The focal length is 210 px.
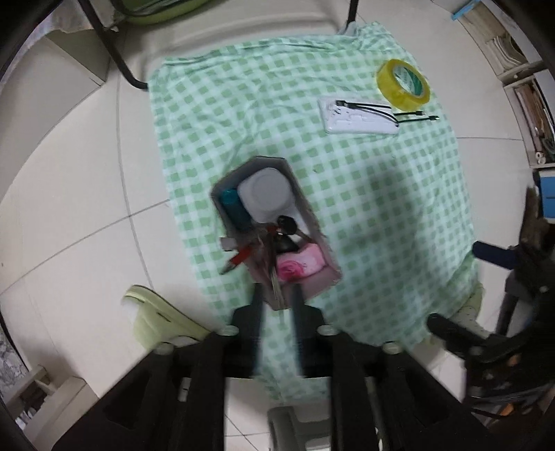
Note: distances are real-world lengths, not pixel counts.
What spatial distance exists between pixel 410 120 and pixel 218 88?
0.383 metres

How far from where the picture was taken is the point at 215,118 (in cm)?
31.1

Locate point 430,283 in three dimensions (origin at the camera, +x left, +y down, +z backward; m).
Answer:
(-0.341, 0.111, -0.380)

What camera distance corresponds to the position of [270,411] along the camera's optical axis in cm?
38.6

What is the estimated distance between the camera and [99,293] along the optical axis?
0.332 m

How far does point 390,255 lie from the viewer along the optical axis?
364 mm

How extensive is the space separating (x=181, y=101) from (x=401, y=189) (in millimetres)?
437

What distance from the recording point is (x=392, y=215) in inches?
13.99

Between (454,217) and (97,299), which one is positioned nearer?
(97,299)

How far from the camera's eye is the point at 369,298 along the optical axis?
0.370m

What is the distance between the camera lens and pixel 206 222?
0.335 m

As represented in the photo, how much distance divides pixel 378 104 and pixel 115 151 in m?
0.512

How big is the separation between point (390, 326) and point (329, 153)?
36.9cm

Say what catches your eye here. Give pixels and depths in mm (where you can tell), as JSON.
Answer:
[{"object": "white jar lid", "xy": [267, 194], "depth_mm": 197}, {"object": "grey box", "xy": [308, 208]}, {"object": "pale green seat", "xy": [160, 312], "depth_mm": 320}, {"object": "teal tube", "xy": [234, 206], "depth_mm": 234}, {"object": "green checked cloth", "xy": [382, 215], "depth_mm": 354}, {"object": "yellow tape roll", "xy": [404, 87]}]

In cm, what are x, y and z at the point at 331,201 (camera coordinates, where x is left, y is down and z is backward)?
(-8.9, -5.5, -34.6)

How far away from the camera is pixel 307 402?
38.2cm

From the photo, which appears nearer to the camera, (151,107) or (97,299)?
(151,107)

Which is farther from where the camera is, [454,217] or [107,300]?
[454,217]
